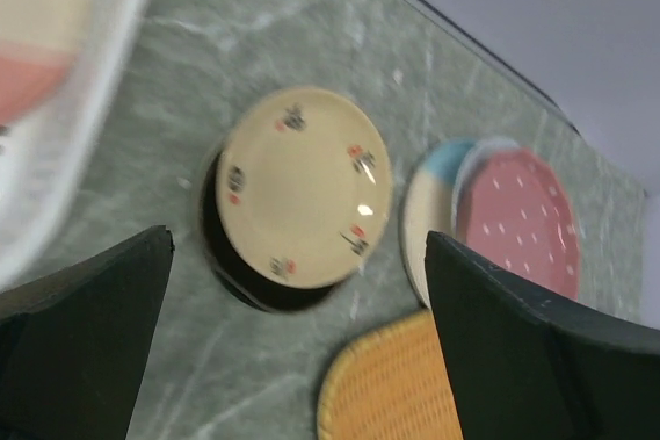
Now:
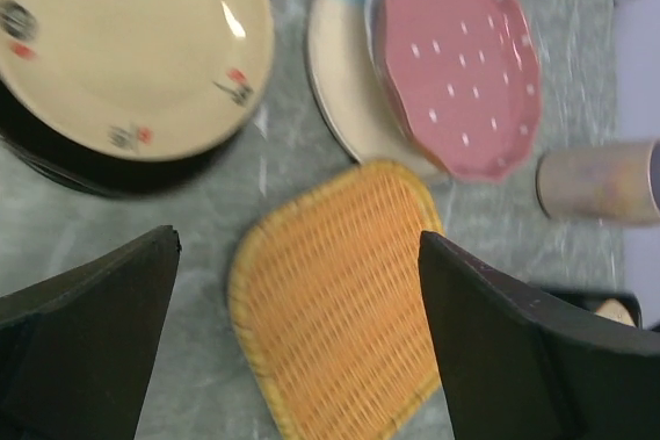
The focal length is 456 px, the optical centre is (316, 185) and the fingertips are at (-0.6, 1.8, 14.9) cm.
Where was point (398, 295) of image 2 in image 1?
[439, 426]
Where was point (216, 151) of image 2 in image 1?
[333, 287]
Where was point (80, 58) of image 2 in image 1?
[263, 206]
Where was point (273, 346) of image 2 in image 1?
out of view
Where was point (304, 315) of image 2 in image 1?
[366, 429]
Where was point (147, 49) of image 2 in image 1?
[304, 204]
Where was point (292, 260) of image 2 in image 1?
[366, 380]
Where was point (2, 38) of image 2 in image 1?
[227, 191]
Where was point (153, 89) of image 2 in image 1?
[301, 234]
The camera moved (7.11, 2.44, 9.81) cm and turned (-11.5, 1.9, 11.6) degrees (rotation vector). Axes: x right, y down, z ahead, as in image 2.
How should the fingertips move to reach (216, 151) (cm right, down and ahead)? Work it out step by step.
In image 1: (333, 287)
Lens distortion: small
Corrected for the turn = (333, 287) rotated by (11.5, -1.9, -11.6) degrees = (328, 191)
Disparity in x = 328 − 216 = 112 px
Pixels from centre = 328 − 316 = 12 px
Depth = (focal length × move right − pixels from centre × move ahead) / disparity = (456 × 7.11 − 12 × 9.81) / 112 = (3242.16 − 117.72) / 112 = 3124.44 / 112 = 27.9 cm
Right of the camera = (x − centre x) × depth / focal length = (216 − 316) × 27.9 / 456 = -6.1 cm
Down from the camera = (y − centre y) × depth / focal length = (151 − 185) × 27.9 / 456 = -2.1 cm
From the fingertips = (right, down, depth) − fingertips = (-6.1, -2.1, 27.9) − (-0.6, 1.8, 14.9) = (-5.5, -3.9, 13.0) cm
Is that point where the fingertips would close? no
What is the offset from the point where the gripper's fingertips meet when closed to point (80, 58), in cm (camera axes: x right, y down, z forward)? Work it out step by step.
In image 1: (263, 206)
Lens distortion: small
Corrected for the turn = (263, 206) rotated by (11.5, -1.9, -11.6) degrees = (243, 126)
Disparity in x = 243 − 80 = 163 px
Pixels from centre = 243 − 316 = -73 px
Depth = (focal length × move right − pixels from centre × move ahead) / disparity = (456 × 7.11 − (-73) × 9.81) / 163 = (3242.16 − (-716.13)) / 163 = 3958.29 / 163 = 24.3 cm
Right of the camera = (x − centre x) × depth / focal length = (80 − 316) × 24.3 / 456 = -12.6 cm
Down from the camera = (y − centre y) × depth / focal length = (58 − 185) × 24.3 / 456 = -6.8 cm
From the fingertips = (right, down, depth) − fingertips = (-12.6, -6.8, 24.3) − (-0.6, 1.8, 14.9) = (-12.0, -8.6, 9.4) cm
Is that point where the fingertips would close? no
